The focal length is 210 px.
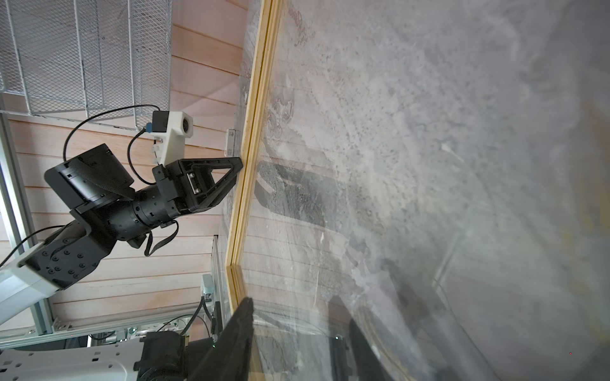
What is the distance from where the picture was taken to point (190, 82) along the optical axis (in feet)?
1.632

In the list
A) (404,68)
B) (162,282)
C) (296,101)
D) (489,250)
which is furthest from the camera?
(162,282)

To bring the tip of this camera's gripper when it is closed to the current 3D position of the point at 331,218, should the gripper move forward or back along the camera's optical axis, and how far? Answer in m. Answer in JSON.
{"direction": "forward", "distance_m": 0.043}

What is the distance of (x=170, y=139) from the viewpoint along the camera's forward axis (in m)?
0.301

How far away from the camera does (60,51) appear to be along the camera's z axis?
1.254 ft

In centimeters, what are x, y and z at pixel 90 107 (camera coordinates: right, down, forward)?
(-39.2, -14.6, 41.7)

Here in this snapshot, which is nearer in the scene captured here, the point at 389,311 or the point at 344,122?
the point at 389,311

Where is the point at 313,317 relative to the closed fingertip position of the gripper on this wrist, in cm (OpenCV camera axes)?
(1.7, 3.5, 5.4)

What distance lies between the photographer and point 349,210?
12.2 cm

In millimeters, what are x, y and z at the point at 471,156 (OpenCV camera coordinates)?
(60, -9, 70)

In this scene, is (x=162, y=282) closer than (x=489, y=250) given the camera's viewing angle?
No

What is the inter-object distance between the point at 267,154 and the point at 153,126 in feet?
0.577

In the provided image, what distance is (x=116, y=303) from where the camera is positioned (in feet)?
2.213

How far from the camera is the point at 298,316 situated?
0.552 ft

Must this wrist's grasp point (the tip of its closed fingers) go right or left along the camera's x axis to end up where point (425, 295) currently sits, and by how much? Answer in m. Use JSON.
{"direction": "right", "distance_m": 0.053}

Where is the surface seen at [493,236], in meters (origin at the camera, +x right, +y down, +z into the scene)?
(0.061, 0.014, 0.064)

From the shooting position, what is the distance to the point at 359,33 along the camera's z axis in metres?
0.122

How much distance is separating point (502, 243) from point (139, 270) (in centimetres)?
82.9

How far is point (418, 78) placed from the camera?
0.088m

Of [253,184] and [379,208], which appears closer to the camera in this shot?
[379,208]

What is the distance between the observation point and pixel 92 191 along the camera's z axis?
0.267m

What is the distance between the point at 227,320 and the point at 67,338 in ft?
2.172

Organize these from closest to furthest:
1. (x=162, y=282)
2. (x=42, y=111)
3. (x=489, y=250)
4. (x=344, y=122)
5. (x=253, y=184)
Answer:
1. (x=489, y=250)
2. (x=344, y=122)
3. (x=253, y=184)
4. (x=42, y=111)
5. (x=162, y=282)

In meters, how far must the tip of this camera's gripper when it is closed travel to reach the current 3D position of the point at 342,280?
0.043

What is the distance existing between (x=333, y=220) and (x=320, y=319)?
63 mm

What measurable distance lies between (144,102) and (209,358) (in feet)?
1.666

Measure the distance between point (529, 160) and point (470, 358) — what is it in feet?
0.194
